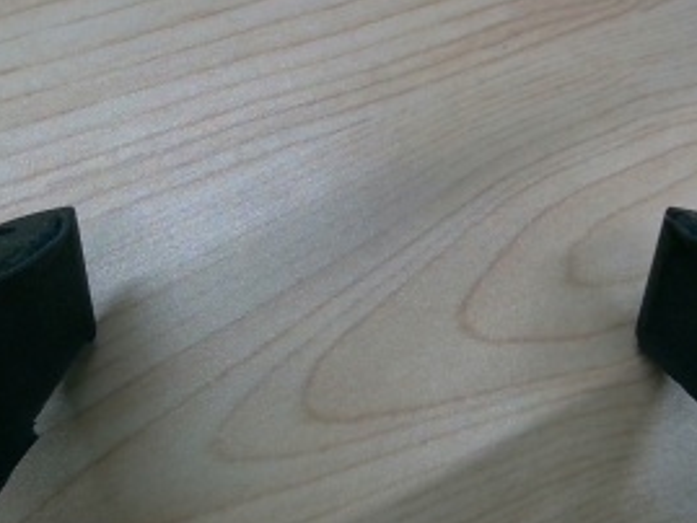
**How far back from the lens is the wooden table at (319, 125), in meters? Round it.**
0.11

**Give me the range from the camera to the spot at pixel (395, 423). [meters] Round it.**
0.09

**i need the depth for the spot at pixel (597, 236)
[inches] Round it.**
4

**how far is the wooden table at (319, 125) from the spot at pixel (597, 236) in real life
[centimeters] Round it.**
6

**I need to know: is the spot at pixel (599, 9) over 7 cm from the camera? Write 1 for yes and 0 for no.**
1

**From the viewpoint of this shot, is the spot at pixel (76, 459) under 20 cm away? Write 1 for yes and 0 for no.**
1

